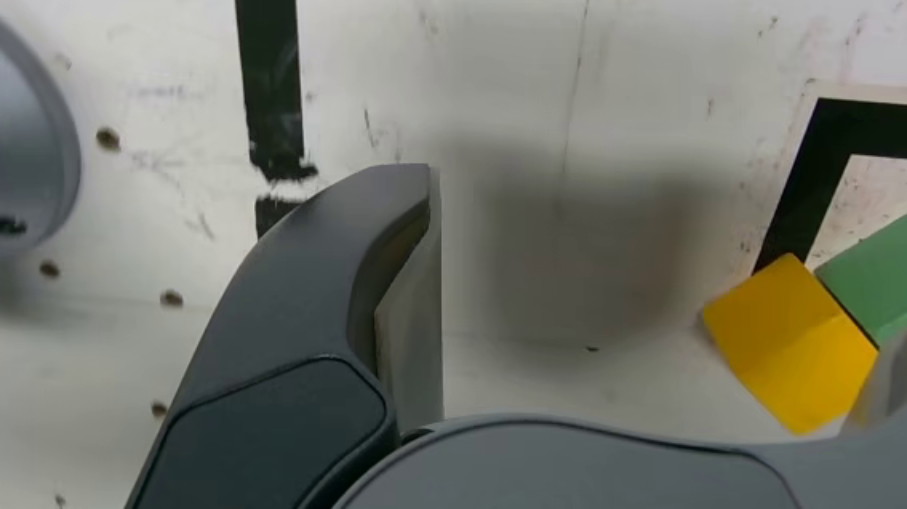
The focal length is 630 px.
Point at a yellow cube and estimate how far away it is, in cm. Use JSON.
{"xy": [779, 328], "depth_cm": 21.7}
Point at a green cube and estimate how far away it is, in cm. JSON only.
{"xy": [882, 277], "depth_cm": 21.1}
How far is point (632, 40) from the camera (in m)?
0.19
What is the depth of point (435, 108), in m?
0.21
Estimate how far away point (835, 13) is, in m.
0.18
